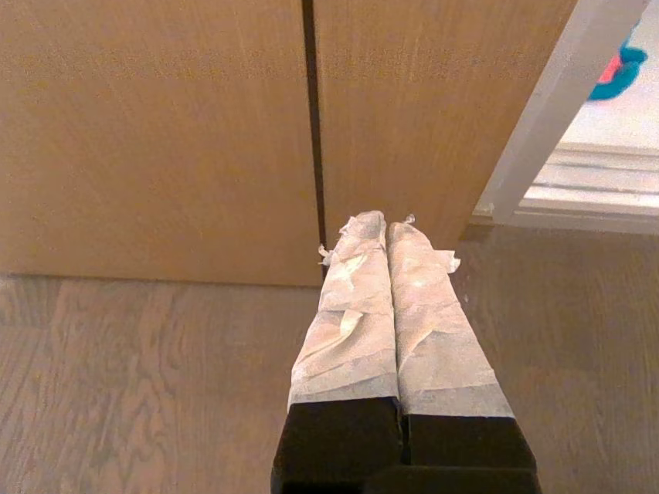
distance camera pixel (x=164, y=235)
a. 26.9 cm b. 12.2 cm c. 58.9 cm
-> c
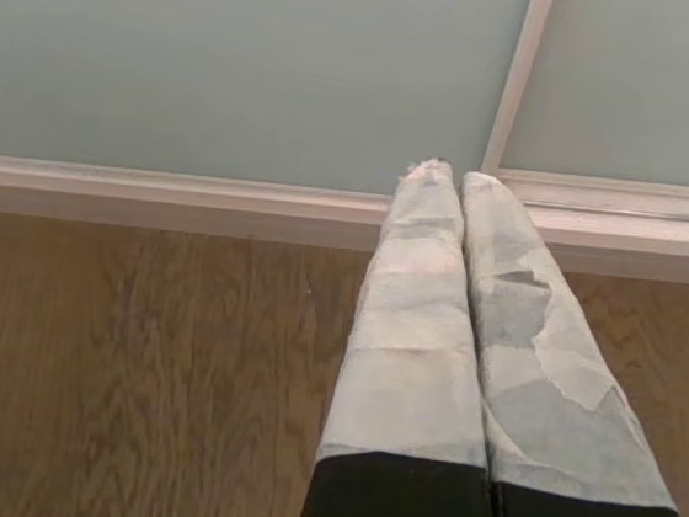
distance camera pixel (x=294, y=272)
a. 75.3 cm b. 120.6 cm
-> a
